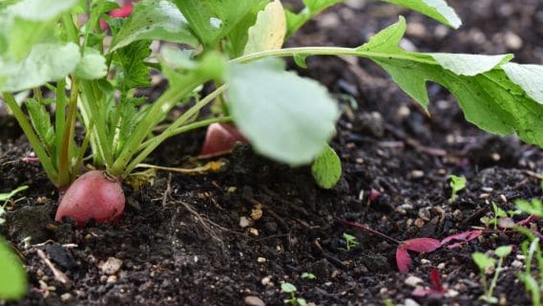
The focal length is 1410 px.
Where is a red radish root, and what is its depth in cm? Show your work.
Position in the image: (93, 200)
Endpoints: (55, 212), (122, 191)
Apparent size = √((122 − 55)² + (212 − 191)²) = 70 px
True size ≈ 2.7 cm
Distance = focal length × true size ÷ apparent size = 1410 × 2.7 ÷ 70 = 54.4 cm
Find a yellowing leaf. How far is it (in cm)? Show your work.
Position in the image: (267, 30)
Endpoints: (252, 54), (281, 4)
Apparent size = √((281 − 252)² + (54 − 4)²) = 58 px
True size ≈ 2.3 cm
Distance = focal length × true size ÷ apparent size = 1410 × 2.3 ÷ 58 = 55.9 cm
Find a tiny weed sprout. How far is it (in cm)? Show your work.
Position in the image: (491, 270)
Endpoints: (486, 302), (496, 248)
Apparent size = √((496 − 486)² + (302 − 248)²) = 55 px
True size ≈ 2.1 cm
Distance = focal length × true size ÷ apparent size = 1410 × 2.1 ÷ 55 = 53.8 cm
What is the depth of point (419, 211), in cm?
60.2
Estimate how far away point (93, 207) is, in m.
0.547
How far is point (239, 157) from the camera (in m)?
0.604
